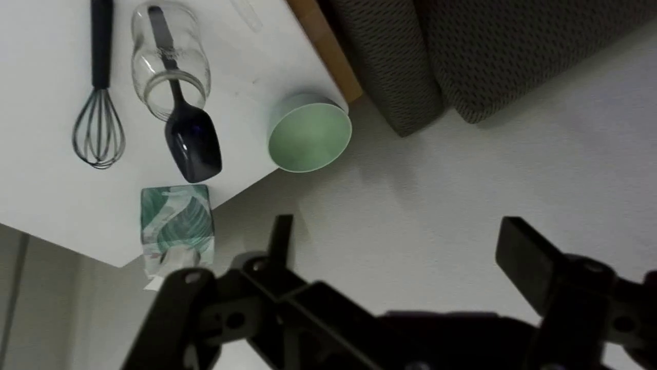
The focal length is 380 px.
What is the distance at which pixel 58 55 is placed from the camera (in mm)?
482

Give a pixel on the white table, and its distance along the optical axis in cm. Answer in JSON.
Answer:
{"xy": [45, 128], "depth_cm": 55.1}

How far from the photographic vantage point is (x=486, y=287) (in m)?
0.752

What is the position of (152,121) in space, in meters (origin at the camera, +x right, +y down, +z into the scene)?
(-0.280, -0.103, 0.597)

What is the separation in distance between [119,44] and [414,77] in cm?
52.3

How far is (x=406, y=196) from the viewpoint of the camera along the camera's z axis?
90.1 centimetres

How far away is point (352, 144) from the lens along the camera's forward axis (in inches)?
40.40

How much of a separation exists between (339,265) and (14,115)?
2.200ft

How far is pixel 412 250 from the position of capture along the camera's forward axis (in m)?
0.847

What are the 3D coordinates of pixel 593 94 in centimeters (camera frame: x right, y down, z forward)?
(55.5, -19.3, 79.3)

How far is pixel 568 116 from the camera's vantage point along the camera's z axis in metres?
0.800

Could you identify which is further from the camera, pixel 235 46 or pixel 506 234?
pixel 235 46

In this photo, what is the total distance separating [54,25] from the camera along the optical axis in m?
0.455

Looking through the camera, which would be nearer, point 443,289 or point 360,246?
point 443,289

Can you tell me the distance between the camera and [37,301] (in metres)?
1.151

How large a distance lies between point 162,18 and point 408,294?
26.68 inches

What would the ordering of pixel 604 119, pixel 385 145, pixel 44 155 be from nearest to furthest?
pixel 44 155, pixel 604 119, pixel 385 145

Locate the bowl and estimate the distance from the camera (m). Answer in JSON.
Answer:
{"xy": [311, 137], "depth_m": 0.692}

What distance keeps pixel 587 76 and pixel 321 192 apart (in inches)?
26.09
